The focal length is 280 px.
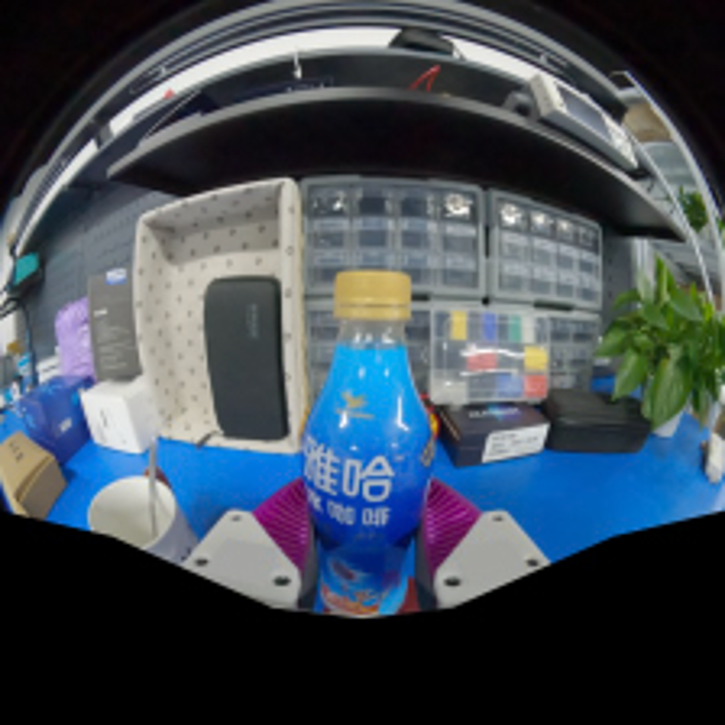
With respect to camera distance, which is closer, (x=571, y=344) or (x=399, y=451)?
(x=399, y=451)

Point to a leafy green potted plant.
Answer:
[671,338]

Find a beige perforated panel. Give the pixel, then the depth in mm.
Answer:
[221,299], 307 mm

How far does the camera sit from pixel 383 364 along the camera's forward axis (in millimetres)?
91

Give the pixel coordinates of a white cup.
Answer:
(137, 509)

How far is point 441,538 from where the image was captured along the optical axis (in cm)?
8.2

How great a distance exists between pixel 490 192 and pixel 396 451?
1.459 feet

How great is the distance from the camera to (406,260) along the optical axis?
1.305 feet

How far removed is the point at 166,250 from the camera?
0.344 metres

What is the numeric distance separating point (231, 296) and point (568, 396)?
1.689 ft

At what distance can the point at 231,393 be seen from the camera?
0.341 m

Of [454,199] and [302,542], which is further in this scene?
[454,199]

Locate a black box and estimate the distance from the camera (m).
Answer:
[496,428], 0.328 m

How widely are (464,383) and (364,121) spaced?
398 mm

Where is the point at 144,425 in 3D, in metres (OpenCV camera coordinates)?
(-0.330, 0.097, 0.317)

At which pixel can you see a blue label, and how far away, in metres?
(367,454), 0.084 metres

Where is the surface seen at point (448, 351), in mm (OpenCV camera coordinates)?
(118, -14, 386)

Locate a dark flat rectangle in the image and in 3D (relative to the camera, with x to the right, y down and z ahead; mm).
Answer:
[244,351], at (-147, -12, 326)

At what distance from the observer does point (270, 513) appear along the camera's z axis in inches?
3.75

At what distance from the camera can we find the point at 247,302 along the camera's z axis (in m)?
0.310

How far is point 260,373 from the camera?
335 millimetres

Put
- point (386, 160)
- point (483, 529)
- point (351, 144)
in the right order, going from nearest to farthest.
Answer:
point (483, 529)
point (351, 144)
point (386, 160)

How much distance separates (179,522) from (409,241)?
426mm
